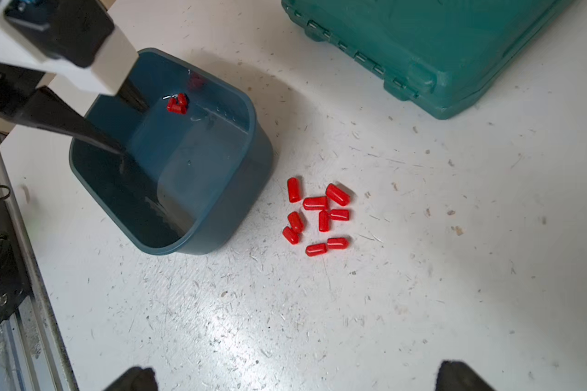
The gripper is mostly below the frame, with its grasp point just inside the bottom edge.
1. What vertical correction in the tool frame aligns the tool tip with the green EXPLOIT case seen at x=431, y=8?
11.1 cm up.
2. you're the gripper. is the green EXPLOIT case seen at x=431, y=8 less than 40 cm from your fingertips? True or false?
True.
